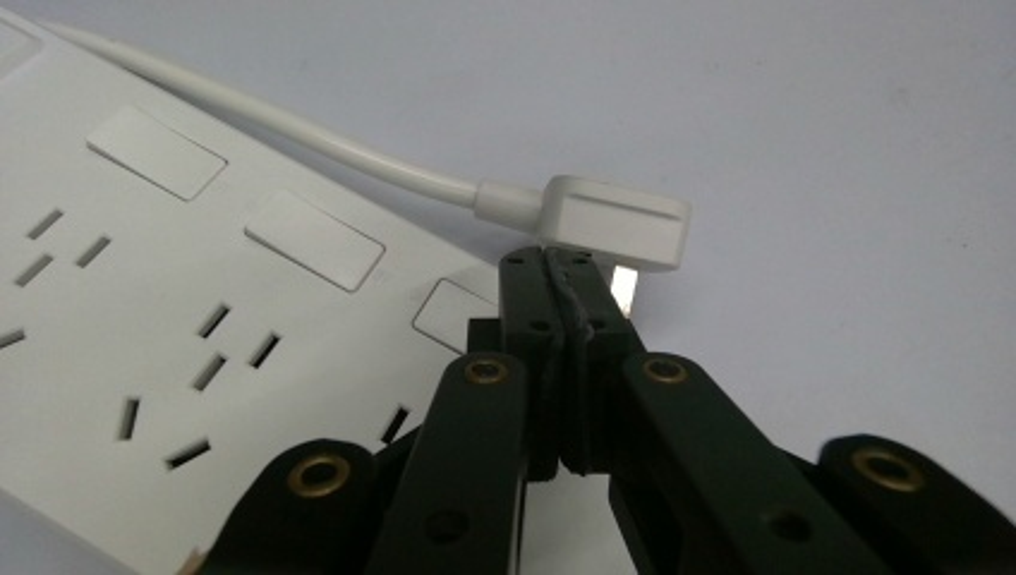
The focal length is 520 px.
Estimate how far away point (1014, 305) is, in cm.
17.4
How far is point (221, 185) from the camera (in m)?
0.122
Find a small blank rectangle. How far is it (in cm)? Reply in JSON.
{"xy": [291, 226], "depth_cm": 12.0}
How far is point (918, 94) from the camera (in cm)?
21.1
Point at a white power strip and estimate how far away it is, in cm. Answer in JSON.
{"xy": [233, 312], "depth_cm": 11.1}
